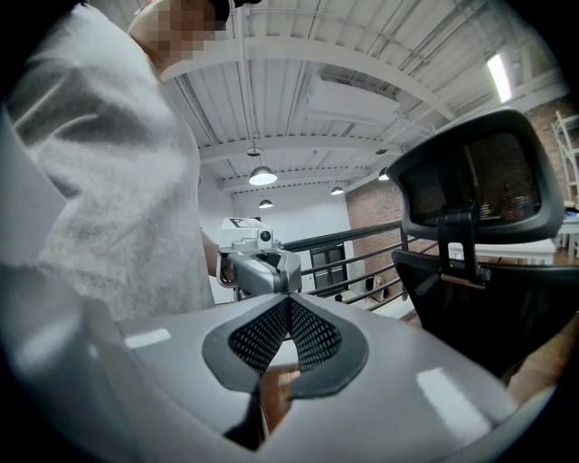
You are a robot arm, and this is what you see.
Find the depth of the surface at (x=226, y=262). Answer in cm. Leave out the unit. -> 19.5
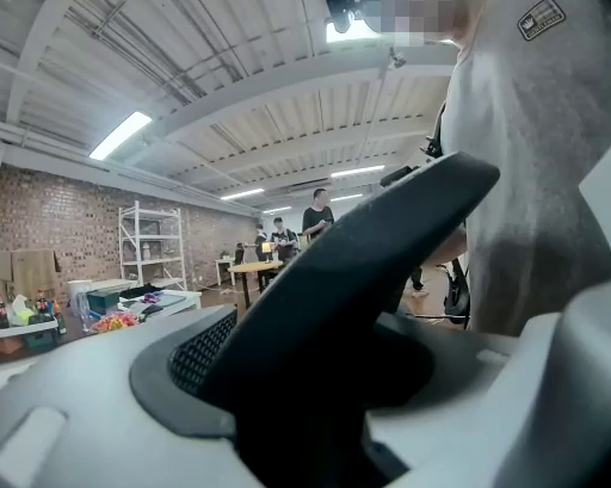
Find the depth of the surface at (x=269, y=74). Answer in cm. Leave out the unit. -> 140.1
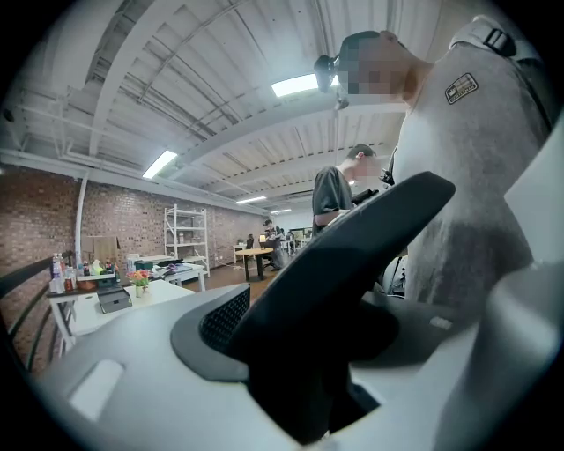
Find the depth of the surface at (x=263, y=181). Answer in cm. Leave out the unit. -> 448.1
